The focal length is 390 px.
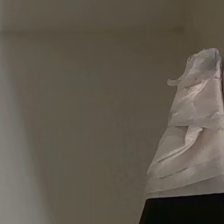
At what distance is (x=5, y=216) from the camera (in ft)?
1.503

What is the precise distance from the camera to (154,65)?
70.0 centimetres

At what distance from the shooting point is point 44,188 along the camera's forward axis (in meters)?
0.493

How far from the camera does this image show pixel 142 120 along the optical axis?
609 mm

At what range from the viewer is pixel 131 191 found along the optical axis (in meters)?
0.508
